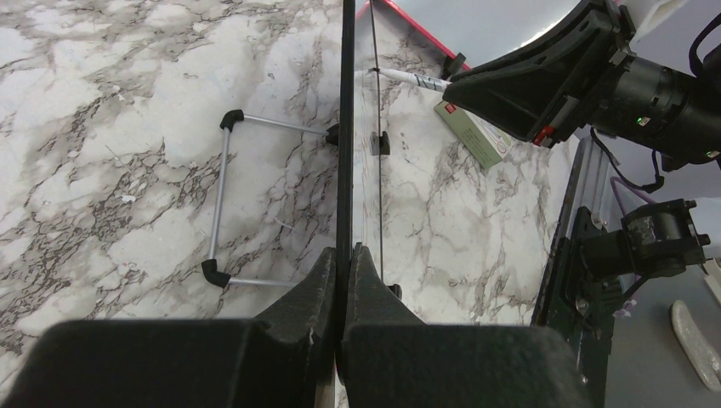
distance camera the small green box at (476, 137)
48.7 cm.
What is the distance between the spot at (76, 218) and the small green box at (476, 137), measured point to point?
The distance is about 43.1 cm.
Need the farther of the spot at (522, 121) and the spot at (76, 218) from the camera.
Farther: the spot at (522, 121)
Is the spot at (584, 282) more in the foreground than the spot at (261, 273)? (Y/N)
N.
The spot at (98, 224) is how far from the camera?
I'd say 25.1 cm.
